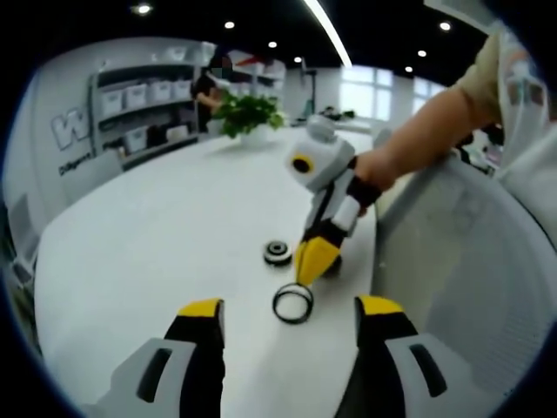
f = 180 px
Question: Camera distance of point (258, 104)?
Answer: 757 millimeters.

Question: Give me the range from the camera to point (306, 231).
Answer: 211 millimeters.

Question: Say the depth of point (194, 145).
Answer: 1119 millimeters.

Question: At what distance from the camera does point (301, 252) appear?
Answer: 186 millimeters.

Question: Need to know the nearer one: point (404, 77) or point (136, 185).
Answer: Point (136, 185).

